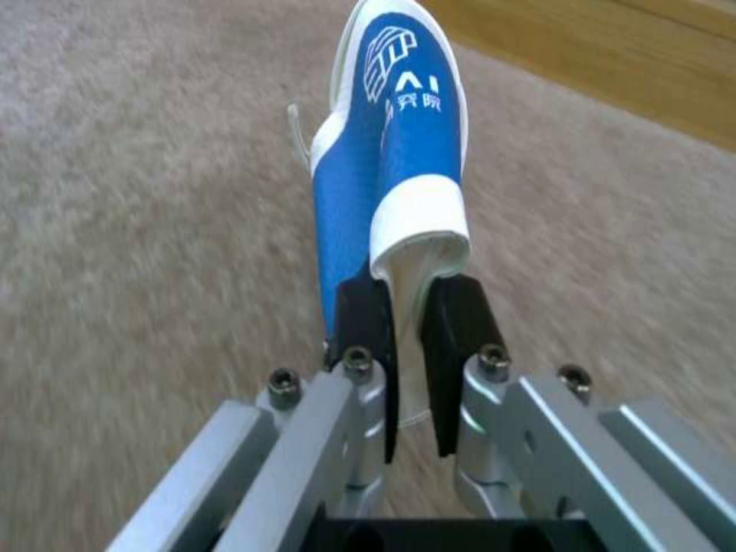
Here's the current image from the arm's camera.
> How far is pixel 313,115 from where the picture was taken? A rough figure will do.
Around 0.27 meters.
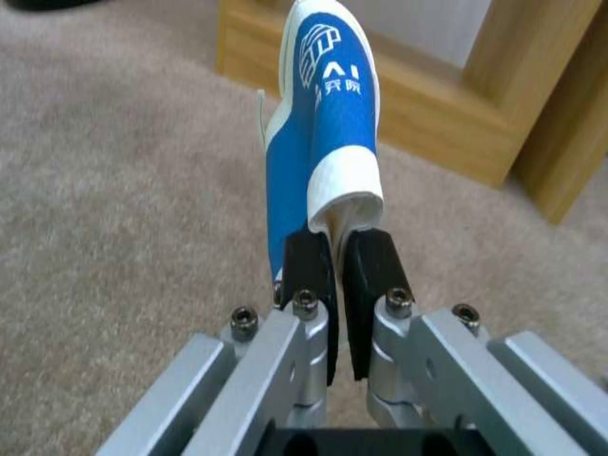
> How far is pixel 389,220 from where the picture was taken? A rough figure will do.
Around 0.43 meters.
